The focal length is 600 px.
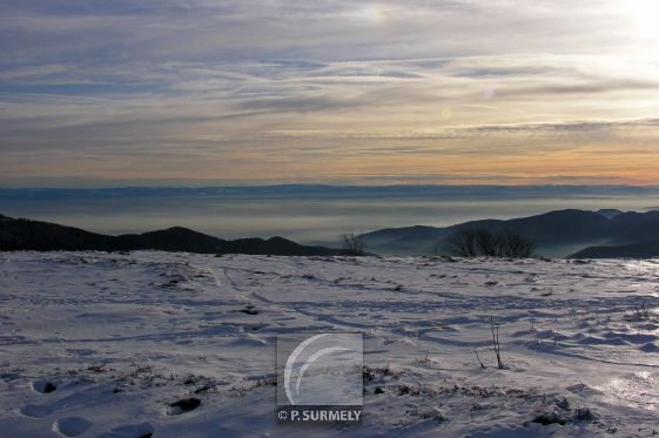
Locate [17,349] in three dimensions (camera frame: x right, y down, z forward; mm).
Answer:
(-5286, 2208, 10025)

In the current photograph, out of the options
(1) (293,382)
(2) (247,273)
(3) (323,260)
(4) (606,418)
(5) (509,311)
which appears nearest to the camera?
(4) (606,418)

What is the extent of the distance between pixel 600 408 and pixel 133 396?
5230 millimetres

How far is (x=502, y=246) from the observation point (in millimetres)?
53036

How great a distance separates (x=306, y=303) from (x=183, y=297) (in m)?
3.34

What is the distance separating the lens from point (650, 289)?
57.2 feet

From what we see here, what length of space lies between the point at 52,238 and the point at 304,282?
1290 inches

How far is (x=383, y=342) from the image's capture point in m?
10.8

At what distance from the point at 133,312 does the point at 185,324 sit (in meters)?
1.88

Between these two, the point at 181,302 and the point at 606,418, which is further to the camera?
the point at 181,302

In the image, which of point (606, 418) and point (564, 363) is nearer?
point (606, 418)

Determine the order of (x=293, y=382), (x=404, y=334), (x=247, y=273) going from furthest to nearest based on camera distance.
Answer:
(x=247, y=273), (x=404, y=334), (x=293, y=382)

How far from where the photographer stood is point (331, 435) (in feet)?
19.1

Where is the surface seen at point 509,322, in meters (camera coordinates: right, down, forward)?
(3.83, 2.21, 12.84)

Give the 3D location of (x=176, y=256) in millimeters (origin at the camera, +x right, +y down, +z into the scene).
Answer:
(-6795, 1680, 26564)

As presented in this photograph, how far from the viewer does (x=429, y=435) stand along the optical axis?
5.69 m

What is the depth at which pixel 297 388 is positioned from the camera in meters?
7.16

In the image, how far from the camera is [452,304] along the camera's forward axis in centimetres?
1523

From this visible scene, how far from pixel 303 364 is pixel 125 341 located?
418 centimetres

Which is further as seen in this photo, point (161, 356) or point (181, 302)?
point (181, 302)

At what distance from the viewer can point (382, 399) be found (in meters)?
6.72

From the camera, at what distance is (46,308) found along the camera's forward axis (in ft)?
46.5

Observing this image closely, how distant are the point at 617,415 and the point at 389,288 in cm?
1227
